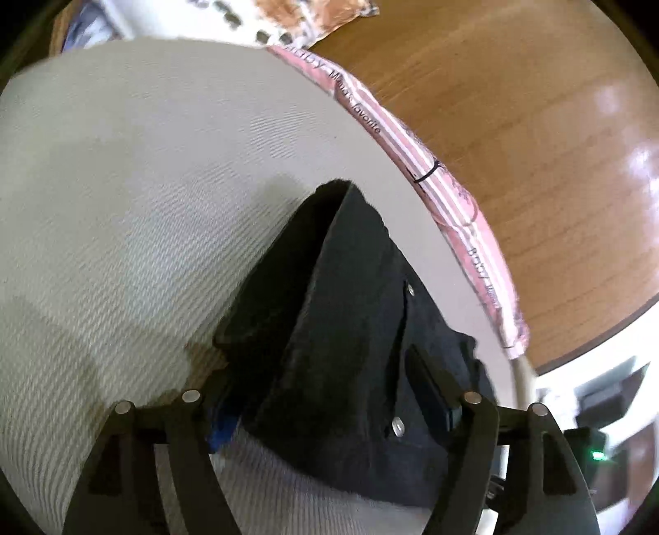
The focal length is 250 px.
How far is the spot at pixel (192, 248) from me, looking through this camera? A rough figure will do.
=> 12 centimetres.
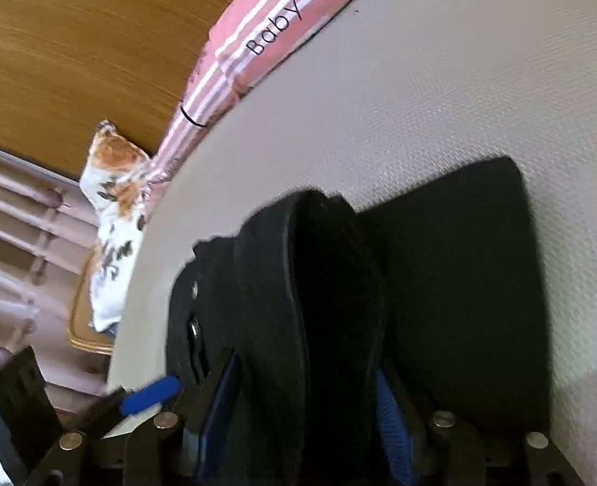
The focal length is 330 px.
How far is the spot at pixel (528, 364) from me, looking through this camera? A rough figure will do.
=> 8 centimetres.
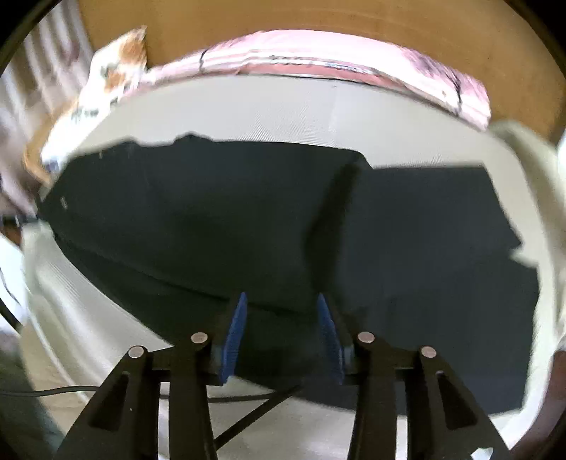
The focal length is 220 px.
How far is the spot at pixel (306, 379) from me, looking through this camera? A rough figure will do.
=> 13 centimetres.
